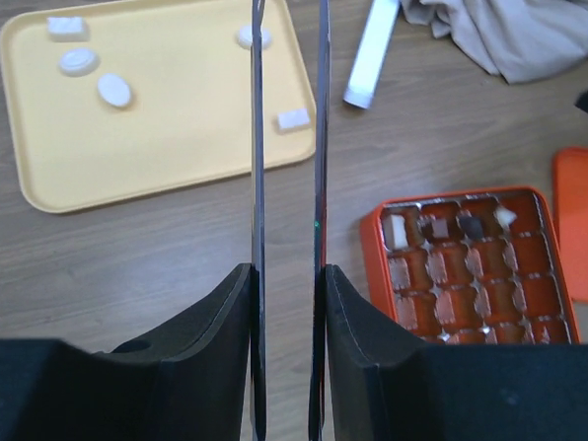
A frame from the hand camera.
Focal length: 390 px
Question: What's the depth to the spot at column 507, row 54 in m?
Answer: Around 0.454 m.

Question: How far off is the spot at column 370, row 3 from whoever took this picture in m?
Answer: Around 0.474 m.

Question: Along the viewing direction, how far away is the spot at column 517, row 146 in m?
Answer: Around 0.457 m.

Question: How far back from the lens is the spot at column 299, row 44 in m?
Answer: Around 0.453 m.

Question: What is the depth value of the spot at column 100, row 198 in m?
Answer: Around 0.396 m.

Question: What depth would a depth sensor at the camera report for the spot at column 146, row 221 in m?
Answer: Around 0.398 m.

Question: What's the depth of the spot at column 456, row 278 in this frame in m?
Answer: Around 0.401 m.

